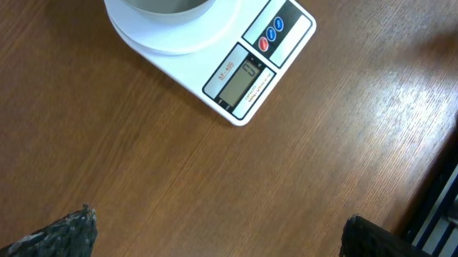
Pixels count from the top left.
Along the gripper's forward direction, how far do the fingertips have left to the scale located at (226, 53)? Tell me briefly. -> 22.5 cm more.
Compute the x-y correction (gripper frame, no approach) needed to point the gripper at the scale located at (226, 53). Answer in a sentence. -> It's 0.3 cm to the right and 2.4 cm up in the gripper's frame.
